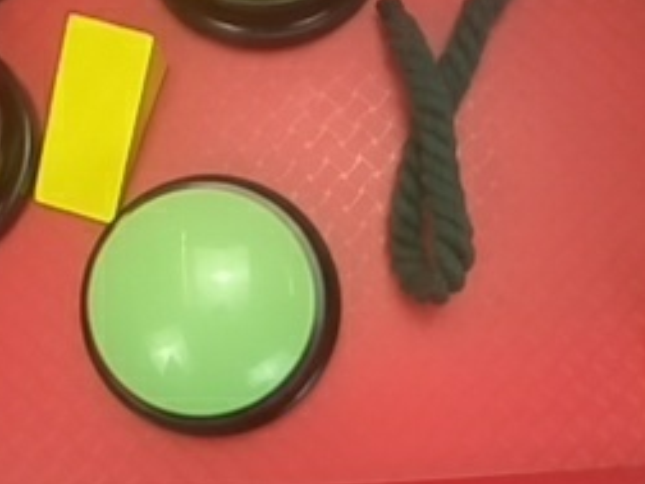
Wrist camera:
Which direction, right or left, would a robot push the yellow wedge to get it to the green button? Right.
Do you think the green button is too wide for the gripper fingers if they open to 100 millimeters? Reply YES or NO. NO.
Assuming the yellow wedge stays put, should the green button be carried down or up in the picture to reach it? Up.
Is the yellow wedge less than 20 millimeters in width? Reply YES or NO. NO.
